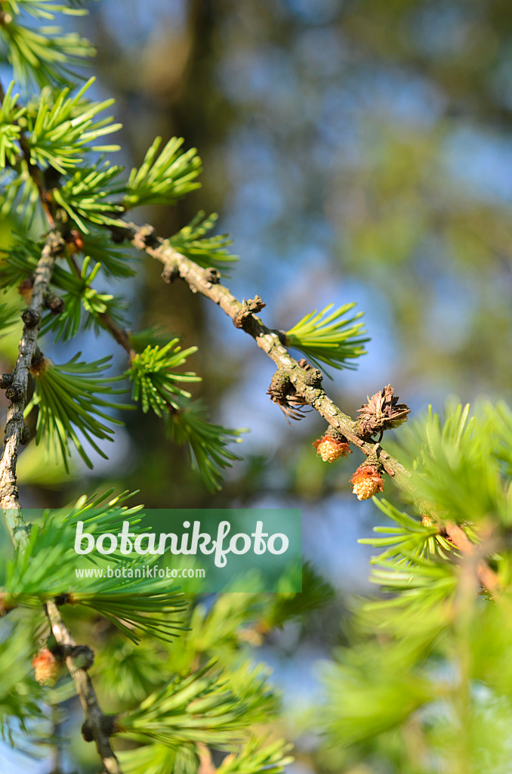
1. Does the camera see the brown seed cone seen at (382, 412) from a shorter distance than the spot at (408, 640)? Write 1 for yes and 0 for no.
0
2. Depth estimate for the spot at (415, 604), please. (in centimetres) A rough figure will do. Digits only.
19
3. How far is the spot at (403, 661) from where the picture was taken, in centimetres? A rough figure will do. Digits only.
18
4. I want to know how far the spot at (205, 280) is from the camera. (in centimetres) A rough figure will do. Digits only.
26
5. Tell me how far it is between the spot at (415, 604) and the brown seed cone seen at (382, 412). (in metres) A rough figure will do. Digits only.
0.05
